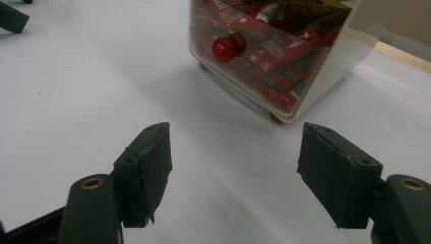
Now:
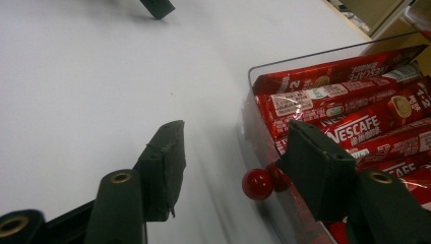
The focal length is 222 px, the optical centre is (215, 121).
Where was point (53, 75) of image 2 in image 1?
out of view
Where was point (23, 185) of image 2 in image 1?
out of view
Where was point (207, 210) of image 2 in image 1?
[68, 187]
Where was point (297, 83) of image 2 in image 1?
moved
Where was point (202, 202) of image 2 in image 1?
[62, 182]
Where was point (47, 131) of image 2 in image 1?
out of view
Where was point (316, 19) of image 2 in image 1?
out of view
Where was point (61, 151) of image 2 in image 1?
out of view
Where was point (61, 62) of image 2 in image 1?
out of view
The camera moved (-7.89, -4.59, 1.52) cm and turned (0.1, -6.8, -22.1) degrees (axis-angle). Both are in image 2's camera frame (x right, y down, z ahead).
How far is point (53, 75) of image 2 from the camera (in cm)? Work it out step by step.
Same point in image 1: out of view, so can't triangulate
Estimated depth ≈ 15.7 cm
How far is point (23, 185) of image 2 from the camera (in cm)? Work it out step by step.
Same point in image 1: out of view, so can't triangulate
Estimated depth ≈ 11.3 cm
